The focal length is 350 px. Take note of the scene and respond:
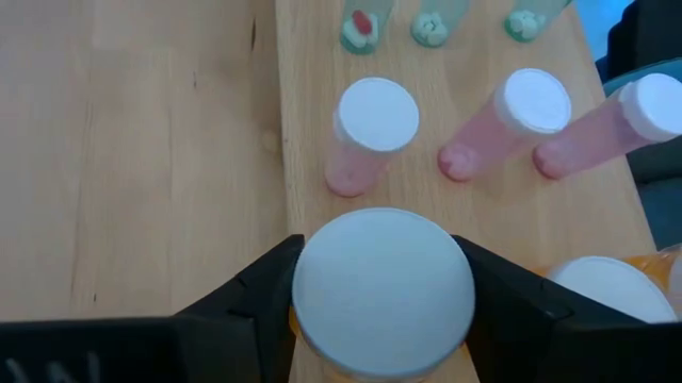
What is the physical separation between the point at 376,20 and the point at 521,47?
0.103 meters

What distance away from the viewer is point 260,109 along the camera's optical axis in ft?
0.728

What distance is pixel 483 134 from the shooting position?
0.461 ft

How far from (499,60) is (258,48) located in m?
0.155

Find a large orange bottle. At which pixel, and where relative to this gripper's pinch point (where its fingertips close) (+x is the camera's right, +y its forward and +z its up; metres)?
[384, 289], offset (0.000, -0.025, -0.004)

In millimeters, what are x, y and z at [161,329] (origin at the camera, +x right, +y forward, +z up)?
(-19, 36, -14)

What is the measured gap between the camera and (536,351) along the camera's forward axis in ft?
0.211

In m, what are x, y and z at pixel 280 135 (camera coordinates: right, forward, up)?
(-0.040, 0.219, 0.038)

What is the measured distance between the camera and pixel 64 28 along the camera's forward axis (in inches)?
8.42

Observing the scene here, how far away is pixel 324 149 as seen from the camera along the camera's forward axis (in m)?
0.173

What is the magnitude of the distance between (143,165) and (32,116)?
0.069 metres

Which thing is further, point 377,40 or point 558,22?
point 558,22

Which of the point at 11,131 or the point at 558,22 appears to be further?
the point at 558,22

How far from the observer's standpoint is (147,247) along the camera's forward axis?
18.9 centimetres

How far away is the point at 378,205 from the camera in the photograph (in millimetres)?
169

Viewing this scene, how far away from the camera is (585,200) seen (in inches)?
7.42

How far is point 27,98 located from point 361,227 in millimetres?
225

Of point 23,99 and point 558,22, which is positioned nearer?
point 23,99
